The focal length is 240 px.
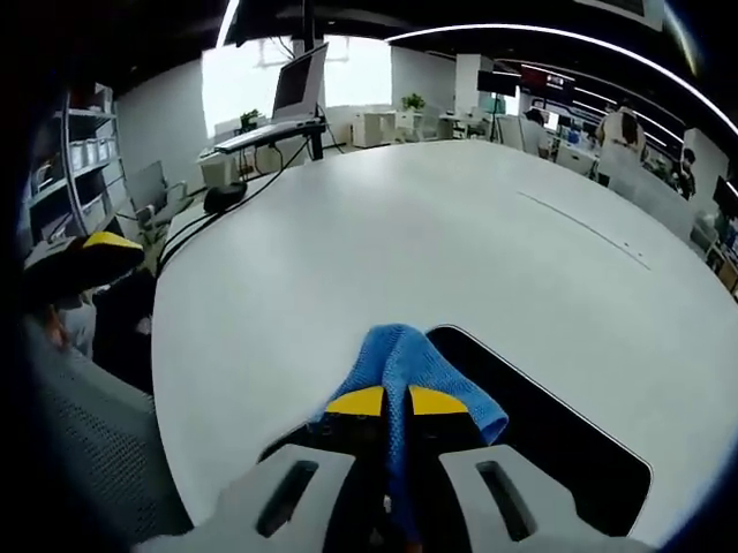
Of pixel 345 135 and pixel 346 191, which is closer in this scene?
pixel 346 191

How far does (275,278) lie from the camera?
21.5cm

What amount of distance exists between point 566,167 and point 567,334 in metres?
2.54

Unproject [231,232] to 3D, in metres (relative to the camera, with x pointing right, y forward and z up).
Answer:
(-0.220, 0.296, 0.067)

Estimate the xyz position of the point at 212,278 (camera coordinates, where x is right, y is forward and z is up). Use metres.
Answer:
(-0.187, 0.218, 0.000)

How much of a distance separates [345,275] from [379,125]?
4.56m

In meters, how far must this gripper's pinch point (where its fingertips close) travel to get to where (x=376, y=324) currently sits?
0.05

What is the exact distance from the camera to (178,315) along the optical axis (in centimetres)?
17.7

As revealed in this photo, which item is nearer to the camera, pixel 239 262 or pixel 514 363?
pixel 514 363

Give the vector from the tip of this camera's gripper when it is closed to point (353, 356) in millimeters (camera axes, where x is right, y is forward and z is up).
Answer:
(-31, 25, 4)

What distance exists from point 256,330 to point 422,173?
41.9 cm

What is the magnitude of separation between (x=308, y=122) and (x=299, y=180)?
0.23m

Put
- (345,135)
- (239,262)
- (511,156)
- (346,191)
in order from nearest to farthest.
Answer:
1. (239,262)
2. (346,191)
3. (511,156)
4. (345,135)

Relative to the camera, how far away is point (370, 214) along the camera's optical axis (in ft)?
1.00

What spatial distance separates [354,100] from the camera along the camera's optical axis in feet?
12.86

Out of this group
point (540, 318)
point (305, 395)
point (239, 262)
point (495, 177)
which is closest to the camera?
point (305, 395)

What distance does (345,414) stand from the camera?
82 millimetres

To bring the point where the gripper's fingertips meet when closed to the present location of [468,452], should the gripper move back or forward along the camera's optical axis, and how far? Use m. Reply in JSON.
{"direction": "back", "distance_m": 0.071}

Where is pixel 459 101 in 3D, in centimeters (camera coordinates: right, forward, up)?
(197.8, 486.2, 461.3)

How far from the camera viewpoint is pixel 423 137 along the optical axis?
9.650ft

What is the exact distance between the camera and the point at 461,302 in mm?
186

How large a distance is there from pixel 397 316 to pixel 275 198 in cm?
33.0

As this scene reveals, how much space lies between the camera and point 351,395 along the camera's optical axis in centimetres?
9.6

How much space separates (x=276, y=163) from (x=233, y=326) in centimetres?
231.3

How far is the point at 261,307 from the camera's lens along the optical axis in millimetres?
187

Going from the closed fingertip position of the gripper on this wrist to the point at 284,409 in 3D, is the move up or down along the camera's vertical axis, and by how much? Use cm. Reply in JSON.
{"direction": "down", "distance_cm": 2.4}

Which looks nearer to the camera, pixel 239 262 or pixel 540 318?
pixel 540 318
